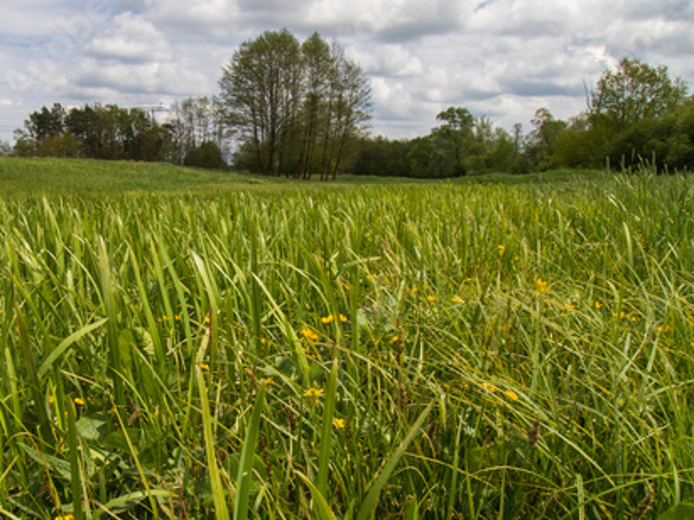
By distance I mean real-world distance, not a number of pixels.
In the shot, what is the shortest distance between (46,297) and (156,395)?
61 cm

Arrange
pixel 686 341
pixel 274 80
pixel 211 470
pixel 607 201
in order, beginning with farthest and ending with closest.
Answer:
1. pixel 274 80
2. pixel 607 201
3. pixel 686 341
4. pixel 211 470

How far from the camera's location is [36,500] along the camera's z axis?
104 cm

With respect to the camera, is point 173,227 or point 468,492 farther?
point 173,227

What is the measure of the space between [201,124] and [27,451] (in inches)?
2445

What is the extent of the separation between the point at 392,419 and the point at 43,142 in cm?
6003

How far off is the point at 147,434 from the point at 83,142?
62.1 m

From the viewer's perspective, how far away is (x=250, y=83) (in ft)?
155

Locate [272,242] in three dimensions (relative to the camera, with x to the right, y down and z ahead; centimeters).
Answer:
(-33, -6, 297)

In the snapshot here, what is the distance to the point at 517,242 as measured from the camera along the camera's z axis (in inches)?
128

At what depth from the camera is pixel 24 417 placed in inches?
49.2

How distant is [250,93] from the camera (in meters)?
47.3

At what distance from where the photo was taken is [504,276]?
2.78 metres

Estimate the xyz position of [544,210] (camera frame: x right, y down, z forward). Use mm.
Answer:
(1126, -269, 4763)

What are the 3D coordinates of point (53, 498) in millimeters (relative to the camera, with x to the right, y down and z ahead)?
(-501, 406, 1119)

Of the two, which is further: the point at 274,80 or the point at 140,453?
the point at 274,80

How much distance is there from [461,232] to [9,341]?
253cm

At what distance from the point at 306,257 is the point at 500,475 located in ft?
5.06

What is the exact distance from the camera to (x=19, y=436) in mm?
1070

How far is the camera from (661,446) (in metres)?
1.19

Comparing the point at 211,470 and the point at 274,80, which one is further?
the point at 274,80

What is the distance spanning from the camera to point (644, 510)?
110 centimetres

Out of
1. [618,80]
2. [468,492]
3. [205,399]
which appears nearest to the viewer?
[205,399]
